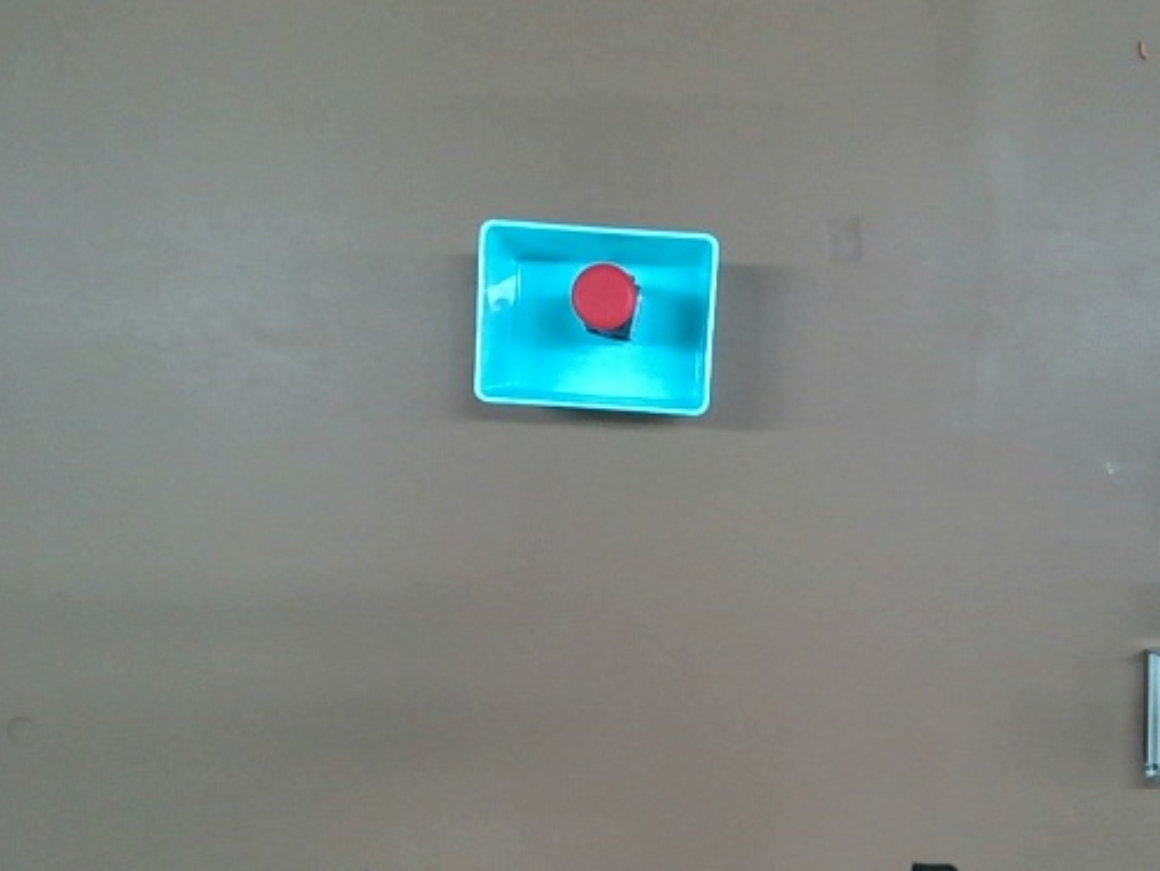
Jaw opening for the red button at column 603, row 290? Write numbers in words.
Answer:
Four centimetres
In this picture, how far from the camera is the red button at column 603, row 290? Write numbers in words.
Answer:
Fifty-three centimetres
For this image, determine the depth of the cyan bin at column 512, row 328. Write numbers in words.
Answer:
Sixty centimetres
